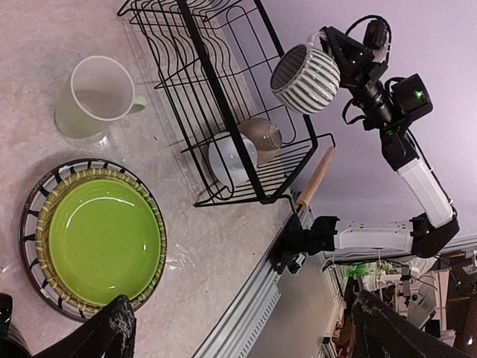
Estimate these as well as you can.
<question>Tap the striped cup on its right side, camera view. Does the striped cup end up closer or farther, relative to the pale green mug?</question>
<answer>Closer.</answer>
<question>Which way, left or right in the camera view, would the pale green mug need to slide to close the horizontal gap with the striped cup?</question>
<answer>Right.</answer>
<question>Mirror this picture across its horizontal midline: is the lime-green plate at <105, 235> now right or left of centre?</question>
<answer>Left.</answer>
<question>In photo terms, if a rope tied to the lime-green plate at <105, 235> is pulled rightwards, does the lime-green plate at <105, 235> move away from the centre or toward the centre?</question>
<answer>Toward the centre.</answer>
